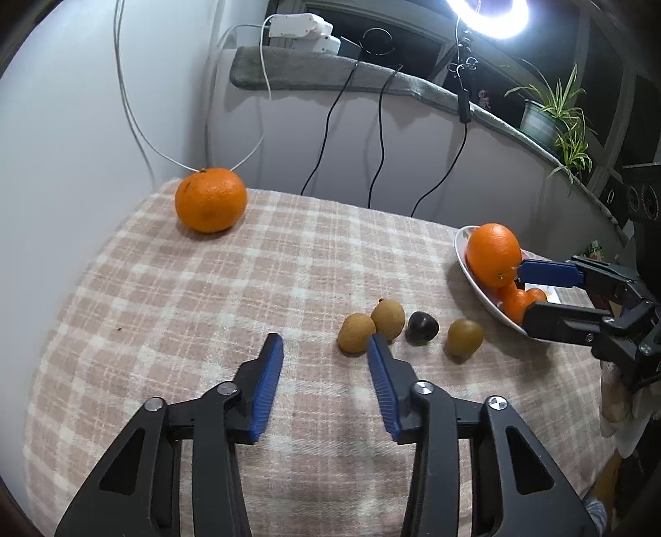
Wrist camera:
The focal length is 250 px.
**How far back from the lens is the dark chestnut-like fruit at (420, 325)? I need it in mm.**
Approx. 181 millimeters

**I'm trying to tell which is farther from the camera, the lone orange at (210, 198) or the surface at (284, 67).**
The surface at (284, 67)

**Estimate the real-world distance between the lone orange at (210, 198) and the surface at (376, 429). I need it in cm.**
Approx. 22.0 centimeters

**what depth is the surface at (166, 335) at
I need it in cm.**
Approx. 14.8 centimeters

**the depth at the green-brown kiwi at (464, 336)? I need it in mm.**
Approx. 172 millimeters

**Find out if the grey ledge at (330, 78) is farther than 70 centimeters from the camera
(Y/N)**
N

